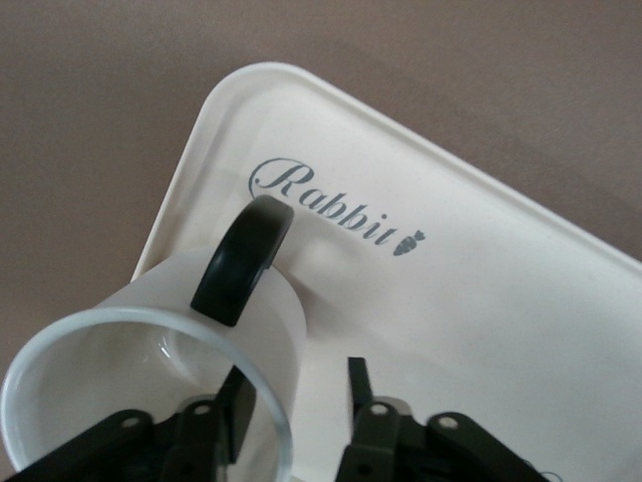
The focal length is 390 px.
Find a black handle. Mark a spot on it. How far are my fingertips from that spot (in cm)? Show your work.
Where the fingertips would meet: pixel (299, 392), depth ~ 16.4 cm
Black handle: pixel (244, 259), depth ~ 11.9 cm
Forward = object depth - fingertip depth = 11.9 - 16.4 = -4.5 cm
Right of the fingertips ~ -1.4 cm
Down from the fingertips ~ -5.8 cm
Straight-line distance = sqrt(forward**2 + right**2 + down**2) = sqrt((-4.5)**2 + (-1.4)**2 + (-5.8)**2) = 7.5 cm
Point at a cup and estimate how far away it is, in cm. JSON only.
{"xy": [161, 377], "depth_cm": 20.4}
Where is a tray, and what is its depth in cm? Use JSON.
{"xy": [482, 301], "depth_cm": 19.2}
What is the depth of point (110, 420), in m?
0.11
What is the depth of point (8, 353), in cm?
22.2
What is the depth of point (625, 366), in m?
0.20
